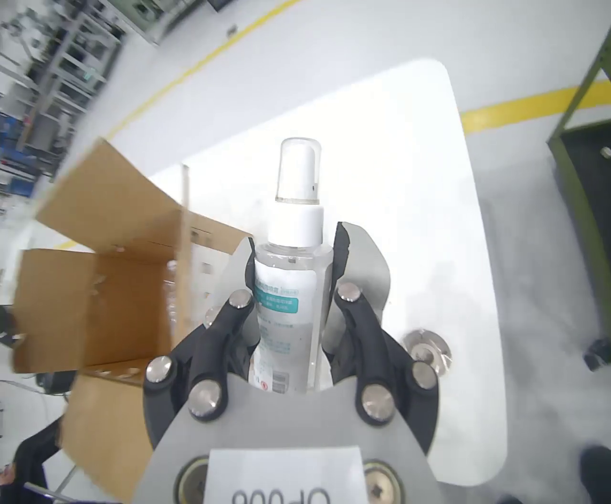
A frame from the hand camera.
I want the one farther from the camera, the spot at pixel (x=202, y=12) or the spot at pixel (x=363, y=114).
The spot at pixel (x=202, y=12) is further away.
Find the distance between the spot at pixel (x=207, y=59) and the camera.
Around 2.00 m.
How far is the spot at pixel (x=138, y=53) from me, looking through this camera?
That's 3.08 m.
How far away does the spot at pixel (x=201, y=223) sit from the point where this was shot?
Around 0.35 m.
What is the distance between the camera and the spot at pixel (x=448, y=423)?
The camera is 0.25 m from the spot at pixel (x=448, y=423).
What's the z-distance of the spot at pixel (x=173, y=72) from the camera?
About 2.29 m.
How far is the spot at pixel (x=201, y=223) to the spot at pixel (x=207, y=59)?
approx 2.42 m
Estimate the true distance between the spot at pixel (x=363, y=114) and the spot at pixel (x=448, y=423).
Best guess: 0.46 m.
